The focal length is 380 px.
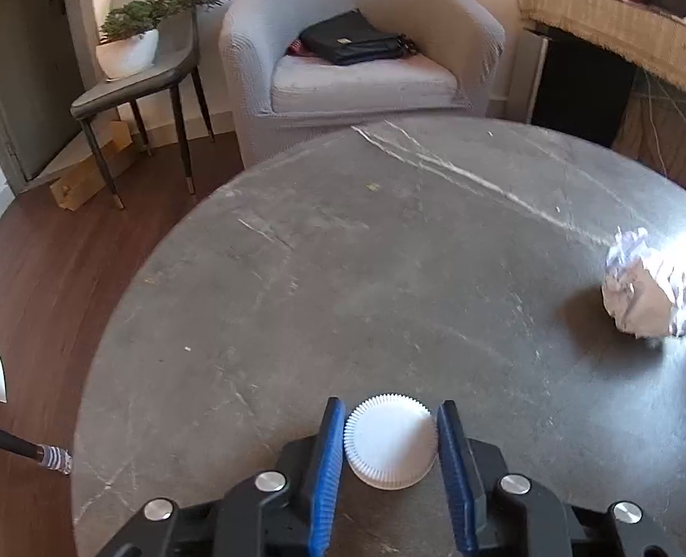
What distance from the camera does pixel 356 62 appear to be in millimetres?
958

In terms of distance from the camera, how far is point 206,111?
135.9cm

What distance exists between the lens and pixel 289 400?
137mm

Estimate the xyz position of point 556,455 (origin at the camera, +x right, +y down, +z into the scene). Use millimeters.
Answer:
(76, 63, 111)

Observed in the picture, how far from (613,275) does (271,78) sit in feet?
3.081

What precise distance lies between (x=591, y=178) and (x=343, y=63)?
0.903 m

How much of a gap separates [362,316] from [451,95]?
92.2 cm

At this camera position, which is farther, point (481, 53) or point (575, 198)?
point (481, 53)

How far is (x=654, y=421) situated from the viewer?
0.368ft

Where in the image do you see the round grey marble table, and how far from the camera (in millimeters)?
[332,288], 174 millimeters

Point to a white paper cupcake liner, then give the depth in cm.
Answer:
(391, 441), 11.0 cm

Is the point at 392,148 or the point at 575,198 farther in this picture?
the point at 392,148

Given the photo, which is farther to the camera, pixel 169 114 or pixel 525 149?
pixel 169 114

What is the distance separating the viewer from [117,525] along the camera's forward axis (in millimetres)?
101

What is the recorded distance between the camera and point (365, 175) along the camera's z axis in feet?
0.780

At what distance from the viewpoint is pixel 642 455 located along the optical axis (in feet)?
0.340

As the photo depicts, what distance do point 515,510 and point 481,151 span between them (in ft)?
0.828

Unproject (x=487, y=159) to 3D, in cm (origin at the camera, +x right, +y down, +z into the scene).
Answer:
(10.1, -8.8, 25.2)

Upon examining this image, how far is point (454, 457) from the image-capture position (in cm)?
8.3
